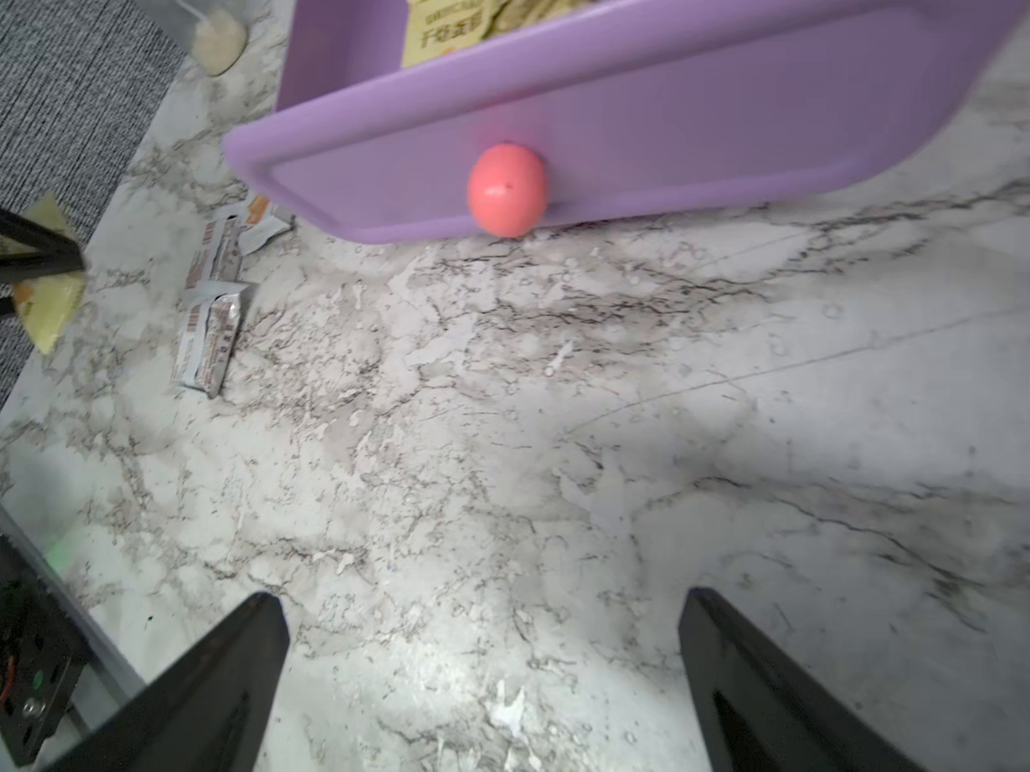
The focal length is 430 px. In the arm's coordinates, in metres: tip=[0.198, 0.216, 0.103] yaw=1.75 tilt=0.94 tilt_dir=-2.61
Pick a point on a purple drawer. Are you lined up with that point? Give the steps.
Purple drawer: at (675, 105)
Going straight down, the gripper lands at: (585, 598)
Error right in the picture: about 0.056 m
Error up in the picture: about 0.101 m
Picture right, in the arm's axes = (cos(yaw), sin(yaw)) = (cos(1.75), sin(1.75)) = (-0.178, 0.984)
Picture up, in the arm's axes = (-sin(yaw), cos(yaw)) = (-0.984, -0.178)
Move = error right * picture right + error up * picture up = 0.056 * (-0.178, 0.984) + 0.101 * (-0.984, -0.178) = (-0.109, 0.037) m
New position = tip + move = (0.198, 0.216) + (-0.109, 0.037) = (0.089, 0.253) m
Distance to move = sqrt((-0.109)^2 + 0.037^2) = 0.115 m
Lined up (within 0.02 m)? 0.115 >= 0.02, so no
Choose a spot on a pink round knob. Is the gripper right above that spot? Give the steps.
Pink round knob: at (508, 183)
Going straight down, the gripper lands at: (585, 598)
Error right in the picture: about 0.013 m, ignoring height (the point only appears left of the landing spot because of the viewpoint)
Error up in the picture: about 0.101 m
Picture right, in the arm's axes = (cos(yaw), sin(yaw)) = (cos(1.75), sin(1.75)) = (-0.178, 0.984)
Picture up, in the arm's axes = (-sin(yaw), cos(yaw)) = (-0.984, -0.178)
Move = error right * picture right + error up * picture up = 0.013 * (-0.178, 0.984) + 0.101 * (-0.984, -0.178) = (-0.102, -0.005) m
New position = tip + move = (0.198, 0.216) + (-0.102, -0.005) = (0.096, 0.211) m
Distance to move = sqrt((-0.102)^2 + (-0.005)^2) = 0.102 m
Lined up (within 0.02 m)? 0.102 >= 0.02, so no
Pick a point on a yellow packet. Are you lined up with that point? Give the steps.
Yellow packet: at (448, 25)
Going straight down, the gripper lands at: (585, 598)
Error right in the picture: about -0.014 m
Error up in the picture: about 0.197 m
Picture right, in the arm's axes = (cos(yaw), sin(yaw)) = (cos(1.75), sin(1.75)) = (-0.178, 0.984)
Picture up, in the arm's axes = (-sin(yaw), cos(yaw)) = (-0.984, -0.178)
Move = error right * picture right + error up * picture up = -0.014 * (-0.178, 0.984) + 0.197 * (-0.984, -0.178) = (-0.191, -0.049) m
New position = tip + move = (0.198, 0.216) + (-0.191, -0.049) = (0.007, 0.167) m
Distance to move = sqrt((-0.191)^2 + (-0.049)^2) = 0.197 m
Lined up (within 0.02 m)? 0.197 >= 0.02, so no
